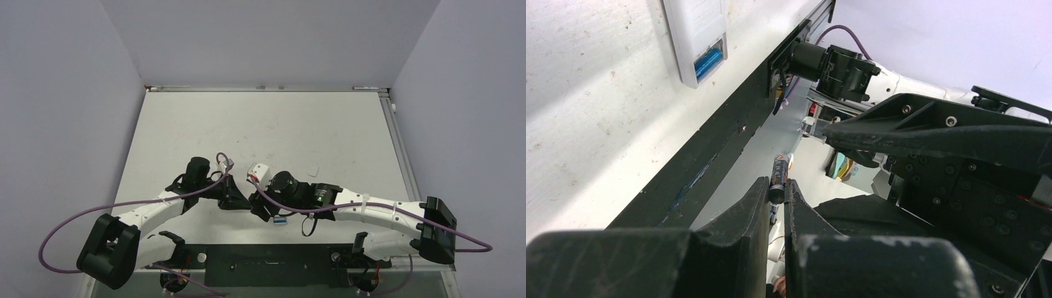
How far in front of the end effector tip, along its axis, is the blue battery located at (x=707, y=61)? I need it in cm. Answer: The blue battery located at (x=707, y=61) lies ahead of the gripper tips, along the gripper axis, by 13.0 centimetres.
For this frame, decide whether the end effector is aligned with the blue battery located at (x=707, y=61) to within 4 centimetres. Answer: nope
